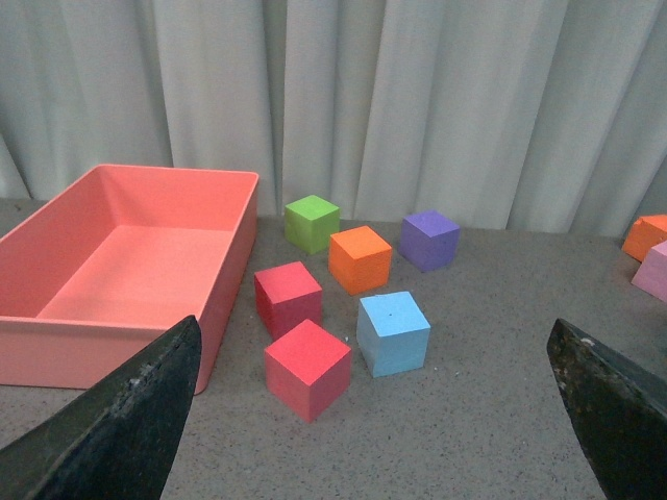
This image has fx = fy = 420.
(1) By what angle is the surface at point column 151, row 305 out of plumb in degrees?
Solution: 89°.
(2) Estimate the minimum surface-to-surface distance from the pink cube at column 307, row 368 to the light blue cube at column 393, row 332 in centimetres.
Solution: 2.8 centimeters.
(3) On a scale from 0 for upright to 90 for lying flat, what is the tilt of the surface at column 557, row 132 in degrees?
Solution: 2°.
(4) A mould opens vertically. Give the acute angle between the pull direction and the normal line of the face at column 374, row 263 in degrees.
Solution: 89°.
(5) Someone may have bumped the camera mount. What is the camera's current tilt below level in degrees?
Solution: 33°.
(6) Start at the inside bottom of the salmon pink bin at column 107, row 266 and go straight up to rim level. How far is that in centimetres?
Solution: 9.9 centimeters.
